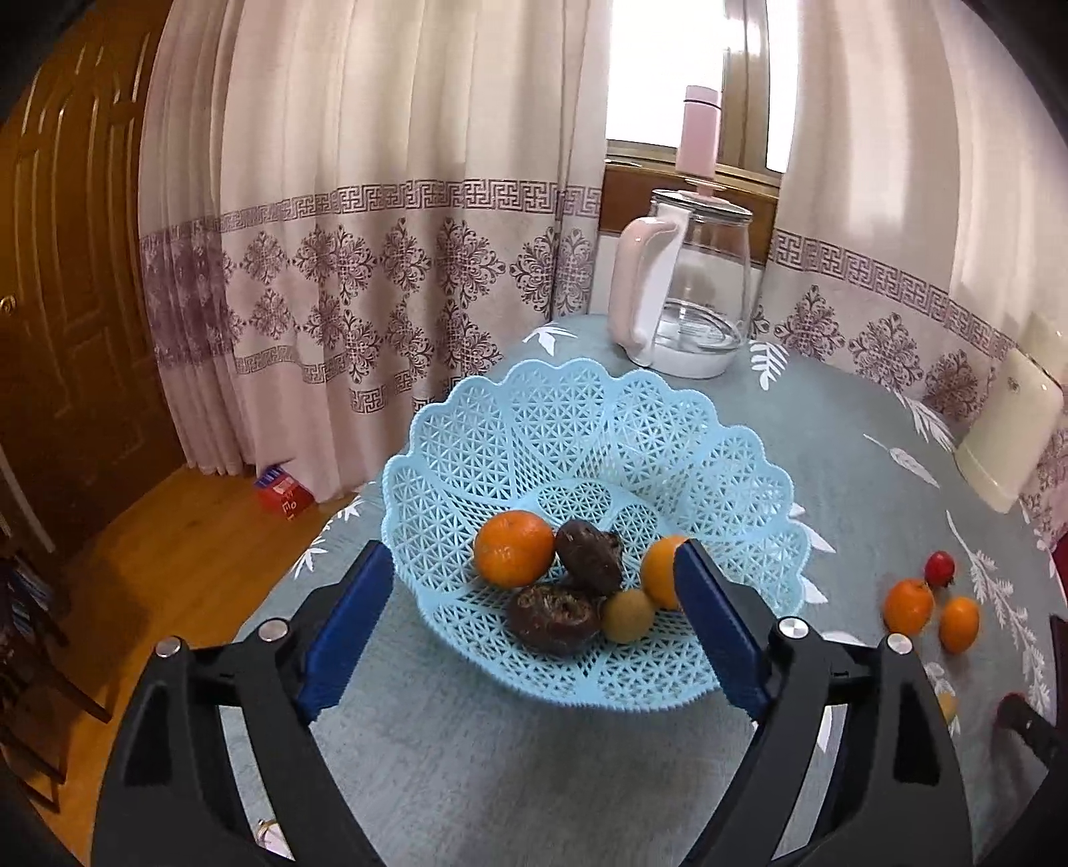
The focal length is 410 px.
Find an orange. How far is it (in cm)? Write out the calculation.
Pixel: (513, 543)
Edge pixels: (473, 549), (554, 549)
Apparent size = 554 − 473 = 81 px
True size ≈ 3.8 cm
Depth = focal length × true size ÷ apparent size = 410 × 3.8 ÷ 81 = 19.2 cm
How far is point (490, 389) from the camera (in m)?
0.25
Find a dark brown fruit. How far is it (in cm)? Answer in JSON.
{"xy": [551, 618], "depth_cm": 16.0}
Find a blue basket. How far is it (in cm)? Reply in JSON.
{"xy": [632, 455], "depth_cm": 27.0}
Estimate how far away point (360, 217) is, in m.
0.60
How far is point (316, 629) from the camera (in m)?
0.07
